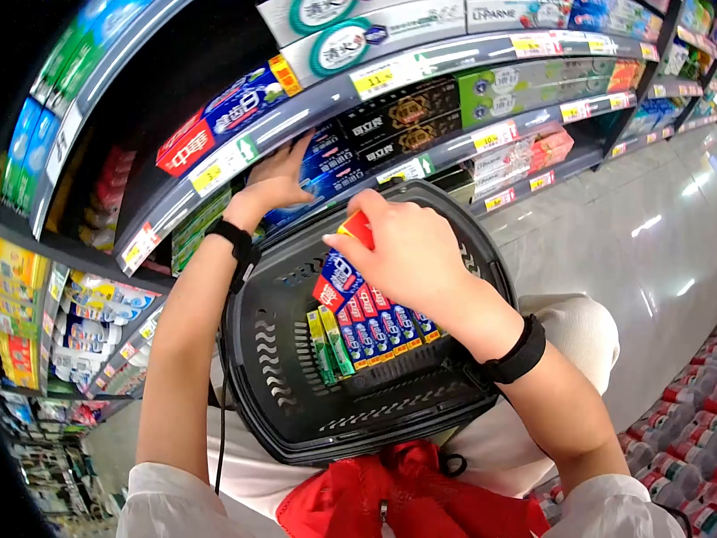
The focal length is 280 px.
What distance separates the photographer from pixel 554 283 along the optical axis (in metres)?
0.630

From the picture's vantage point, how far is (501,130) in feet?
1.337

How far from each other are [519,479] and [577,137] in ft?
2.980

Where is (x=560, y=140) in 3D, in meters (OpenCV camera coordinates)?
(0.516, -0.359, 0.529)

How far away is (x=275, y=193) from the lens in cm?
34.1

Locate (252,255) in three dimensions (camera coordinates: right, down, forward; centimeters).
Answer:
(-14.2, -1.9, 35.1)

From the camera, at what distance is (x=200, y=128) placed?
0.246 meters

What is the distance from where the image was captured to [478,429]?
0.283m

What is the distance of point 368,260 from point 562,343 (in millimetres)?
204

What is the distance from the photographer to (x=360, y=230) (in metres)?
0.224

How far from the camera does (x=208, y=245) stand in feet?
0.876

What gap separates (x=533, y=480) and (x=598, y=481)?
6.43 inches

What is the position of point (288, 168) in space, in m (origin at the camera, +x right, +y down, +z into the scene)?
(-0.101, -0.142, 0.366)

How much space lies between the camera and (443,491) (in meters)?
0.246

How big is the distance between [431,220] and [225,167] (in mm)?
253

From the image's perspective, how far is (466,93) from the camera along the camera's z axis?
0.339m
